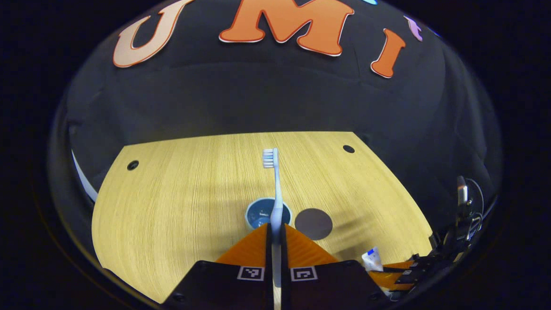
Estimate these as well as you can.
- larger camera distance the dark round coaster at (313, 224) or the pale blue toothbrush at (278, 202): The dark round coaster.
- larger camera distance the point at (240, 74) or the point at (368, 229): The point at (240, 74).
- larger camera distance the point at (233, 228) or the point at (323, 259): The point at (233, 228).
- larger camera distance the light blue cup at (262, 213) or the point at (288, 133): The point at (288, 133).
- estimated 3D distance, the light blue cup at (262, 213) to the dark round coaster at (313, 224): 14.0 centimeters.
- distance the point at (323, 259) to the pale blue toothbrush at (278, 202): 8.5 centimeters.
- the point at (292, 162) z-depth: 48.3 centimeters.
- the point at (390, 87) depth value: 49.5 centimeters.
